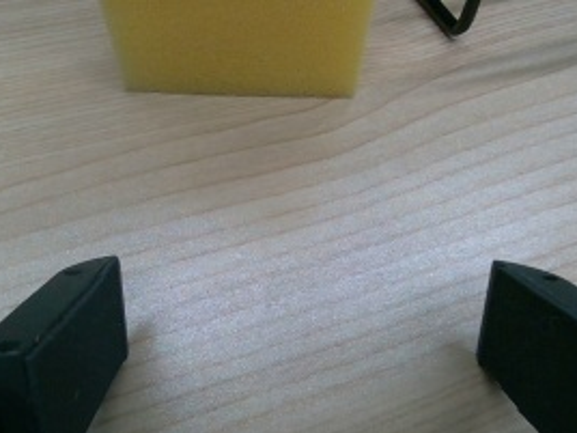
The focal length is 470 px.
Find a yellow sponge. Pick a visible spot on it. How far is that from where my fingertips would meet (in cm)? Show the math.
Where the fingertips would meet: pixel (298, 289), depth ≈ 11.4 cm
Yellow sponge: pixel (237, 48), depth ≈ 12.6 cm
Forward = object depth − fingertip depth = 12.6 − 11.4 = 1.2 cm
Right of the fingertips ≈ -1.5 cm
Down from the fingertips ≈ -6.4 cm
Straight-line distance = √(forward² + right² + down²) = √(1.2² + (-1.5)² + (-6.4)²) = 6.7 cm
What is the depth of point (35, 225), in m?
0.118
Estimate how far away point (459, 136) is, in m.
0.134
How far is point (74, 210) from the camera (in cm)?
12.1
